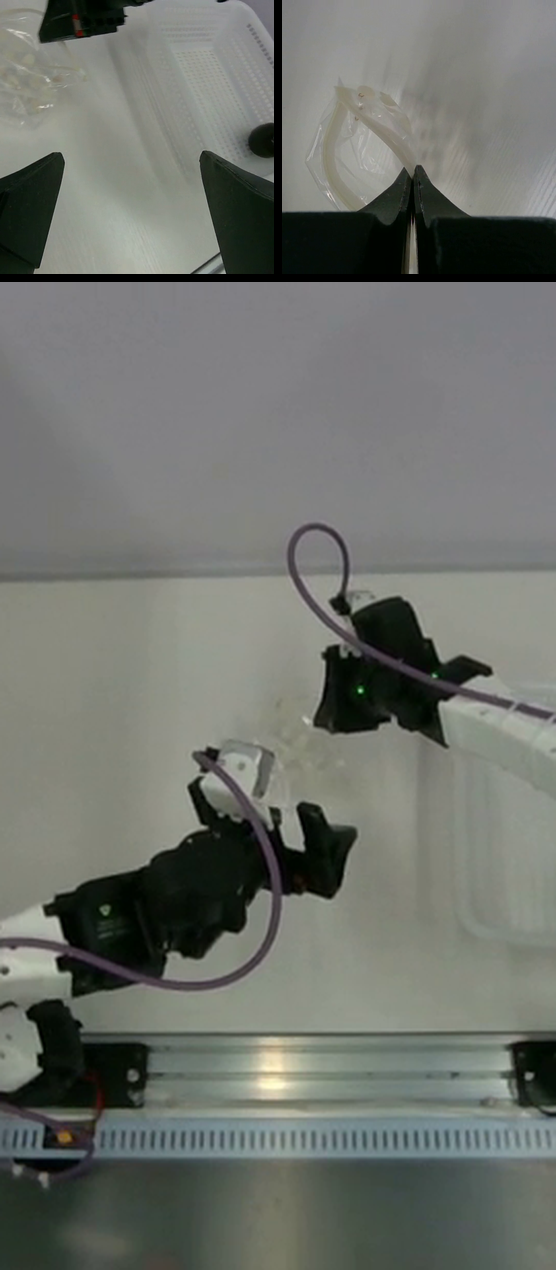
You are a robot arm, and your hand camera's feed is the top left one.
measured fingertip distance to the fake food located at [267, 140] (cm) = 37
